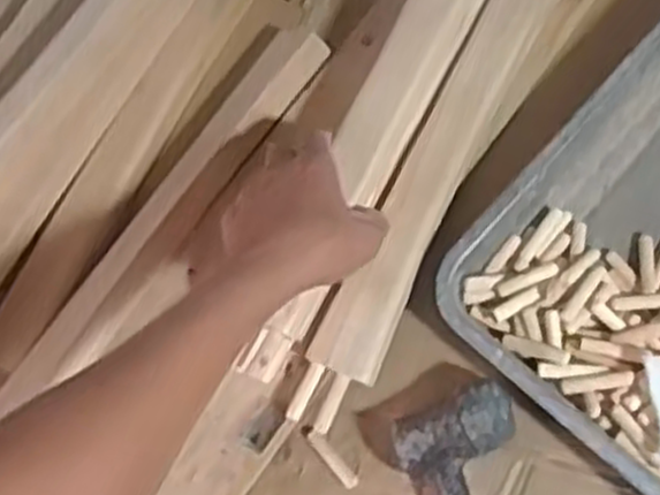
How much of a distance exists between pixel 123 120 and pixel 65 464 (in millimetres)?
382

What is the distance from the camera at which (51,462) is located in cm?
43.1

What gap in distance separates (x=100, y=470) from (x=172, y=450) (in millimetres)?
48

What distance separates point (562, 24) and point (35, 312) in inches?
18.67

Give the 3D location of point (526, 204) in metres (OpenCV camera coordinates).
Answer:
(0.147, -0.032, 0.662)

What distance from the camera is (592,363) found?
618 millimetres

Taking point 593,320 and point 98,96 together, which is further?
point 98,96

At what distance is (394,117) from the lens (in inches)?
26.19

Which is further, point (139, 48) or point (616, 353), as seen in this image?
point (139, 48)

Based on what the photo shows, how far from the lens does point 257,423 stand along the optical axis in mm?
664

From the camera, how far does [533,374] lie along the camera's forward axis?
61.3 centimetres

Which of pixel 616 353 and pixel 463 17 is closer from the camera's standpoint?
pixel 616 353

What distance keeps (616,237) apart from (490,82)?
15.5cm

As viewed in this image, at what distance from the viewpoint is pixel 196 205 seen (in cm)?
71.1

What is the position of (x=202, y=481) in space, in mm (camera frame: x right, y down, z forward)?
(-85, 160, 660)

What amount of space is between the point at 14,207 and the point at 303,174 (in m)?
0.240

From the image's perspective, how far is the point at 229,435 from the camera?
26.23 inches

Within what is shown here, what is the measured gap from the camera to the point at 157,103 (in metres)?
0.765

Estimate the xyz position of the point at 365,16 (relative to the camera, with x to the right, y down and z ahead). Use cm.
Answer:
(3.0, -19.5, 75.4)

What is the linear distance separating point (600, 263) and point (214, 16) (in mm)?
387

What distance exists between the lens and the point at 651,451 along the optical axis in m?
0.587
